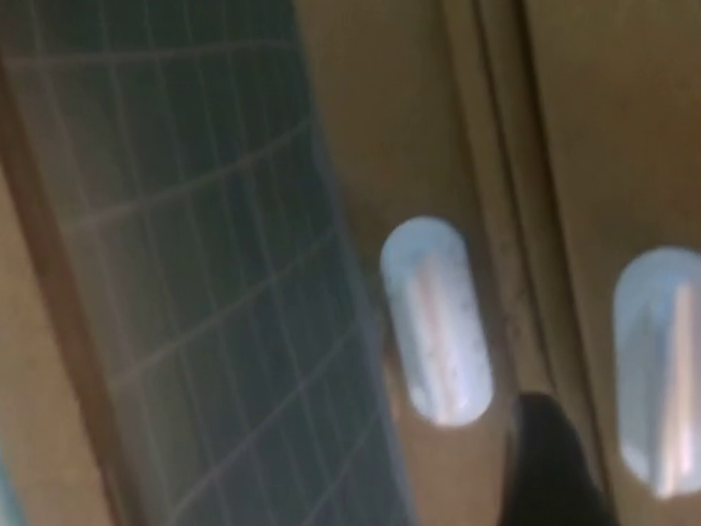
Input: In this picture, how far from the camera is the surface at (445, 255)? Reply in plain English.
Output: 147 mm from the camera.
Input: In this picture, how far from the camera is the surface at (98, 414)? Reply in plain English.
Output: 205 mm from the camera.
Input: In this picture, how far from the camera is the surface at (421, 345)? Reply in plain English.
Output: 153 mm from the camera.
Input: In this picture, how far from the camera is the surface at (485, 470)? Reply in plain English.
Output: 160 mm from the camera.
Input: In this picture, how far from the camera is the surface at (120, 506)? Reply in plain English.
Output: 207 mm from the camera.
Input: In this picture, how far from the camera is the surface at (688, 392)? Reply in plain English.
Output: 130 mm from the camera.
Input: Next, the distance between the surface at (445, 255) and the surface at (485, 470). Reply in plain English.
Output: Straight line: 43 mm.
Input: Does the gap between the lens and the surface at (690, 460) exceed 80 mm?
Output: Yes.
